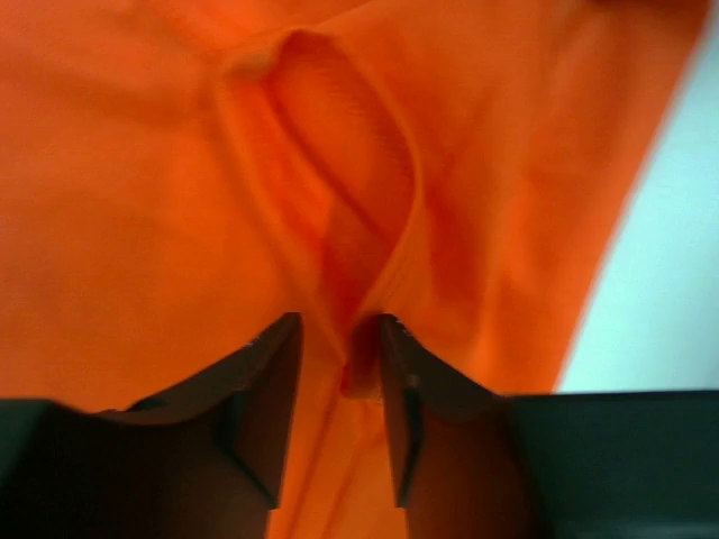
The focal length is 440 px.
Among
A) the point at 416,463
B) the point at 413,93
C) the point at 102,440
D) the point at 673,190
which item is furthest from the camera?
the point at 673,190

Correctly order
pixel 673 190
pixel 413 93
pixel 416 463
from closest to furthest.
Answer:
pixel 416 463, pixel 413 93, pixel 673 190

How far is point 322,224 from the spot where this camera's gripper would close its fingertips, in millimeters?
41

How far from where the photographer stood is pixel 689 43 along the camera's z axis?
0.16 m

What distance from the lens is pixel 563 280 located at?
177 millimetres

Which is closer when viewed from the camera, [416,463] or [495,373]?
[416,463]

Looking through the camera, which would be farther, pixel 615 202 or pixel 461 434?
pixel 615 202

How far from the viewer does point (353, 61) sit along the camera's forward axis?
149 mm

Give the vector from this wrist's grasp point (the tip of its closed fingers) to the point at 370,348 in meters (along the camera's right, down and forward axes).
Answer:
(0.012, 0.012, 0.020)

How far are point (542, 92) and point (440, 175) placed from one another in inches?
1.83

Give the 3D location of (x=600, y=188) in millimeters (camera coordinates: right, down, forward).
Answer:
(97, -34, 169)

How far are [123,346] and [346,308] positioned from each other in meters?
0.09

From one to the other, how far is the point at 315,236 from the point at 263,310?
0.122ft

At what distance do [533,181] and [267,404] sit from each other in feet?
0.43

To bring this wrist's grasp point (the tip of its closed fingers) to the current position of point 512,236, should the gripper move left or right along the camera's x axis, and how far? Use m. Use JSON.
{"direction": "right", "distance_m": 0.068}

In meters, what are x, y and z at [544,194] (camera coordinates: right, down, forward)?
(0.075, -0.032, 0.170)

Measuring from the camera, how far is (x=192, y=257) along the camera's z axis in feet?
0.56

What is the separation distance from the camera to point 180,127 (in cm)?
15.7

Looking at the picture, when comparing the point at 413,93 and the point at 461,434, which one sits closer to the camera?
the point at 461,434

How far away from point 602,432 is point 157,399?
0.07 metres

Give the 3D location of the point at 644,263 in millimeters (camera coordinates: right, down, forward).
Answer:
(129, -5, 190)

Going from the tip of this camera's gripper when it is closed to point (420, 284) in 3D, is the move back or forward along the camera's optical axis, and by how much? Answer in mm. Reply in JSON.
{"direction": "forward", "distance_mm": 22}

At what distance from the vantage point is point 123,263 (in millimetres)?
166

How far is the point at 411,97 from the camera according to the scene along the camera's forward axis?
0.15 metres

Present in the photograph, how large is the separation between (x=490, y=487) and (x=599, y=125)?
0.17 metres

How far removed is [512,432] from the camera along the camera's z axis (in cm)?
3.4

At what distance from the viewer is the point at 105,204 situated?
160mm
